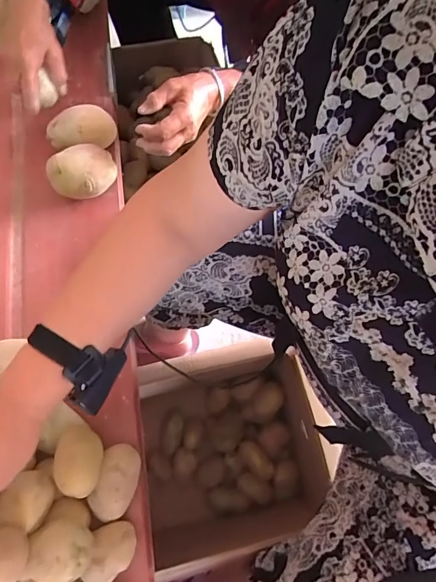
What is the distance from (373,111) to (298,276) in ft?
0.459

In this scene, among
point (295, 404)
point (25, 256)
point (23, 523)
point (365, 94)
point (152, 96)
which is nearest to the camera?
point (365, 94)

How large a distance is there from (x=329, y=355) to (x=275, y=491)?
559 millimetres

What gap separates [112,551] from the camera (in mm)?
445

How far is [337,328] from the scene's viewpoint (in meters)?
0.322

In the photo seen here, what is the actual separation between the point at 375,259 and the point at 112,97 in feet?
1.843

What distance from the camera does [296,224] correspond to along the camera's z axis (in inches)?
12.42

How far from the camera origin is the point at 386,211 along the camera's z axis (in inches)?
10.36

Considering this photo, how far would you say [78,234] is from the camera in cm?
58.8

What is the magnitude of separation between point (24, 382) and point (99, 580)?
0.245 meters

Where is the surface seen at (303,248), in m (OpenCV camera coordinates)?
(0.068, -0.033, 0.328)

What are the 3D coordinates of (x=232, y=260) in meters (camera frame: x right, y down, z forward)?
(0.018, -0.039, 0.533)

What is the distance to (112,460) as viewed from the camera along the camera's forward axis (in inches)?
18.78

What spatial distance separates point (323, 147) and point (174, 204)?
163 millimetres

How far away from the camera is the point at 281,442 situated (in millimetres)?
819

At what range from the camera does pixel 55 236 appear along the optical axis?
1.949ft

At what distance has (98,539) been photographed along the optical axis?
1.461 feet

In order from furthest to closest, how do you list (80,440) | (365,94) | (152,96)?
1. (152,96)
2. (80,440)
3. (365,94)

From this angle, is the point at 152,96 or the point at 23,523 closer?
the point at 23,523

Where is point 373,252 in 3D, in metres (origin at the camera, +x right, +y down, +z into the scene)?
(0.106, -0.026, 0.285)

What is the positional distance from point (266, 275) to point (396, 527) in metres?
0.315

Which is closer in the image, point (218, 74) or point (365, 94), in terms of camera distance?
point (365, 94)

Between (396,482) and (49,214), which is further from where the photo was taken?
(49,214)
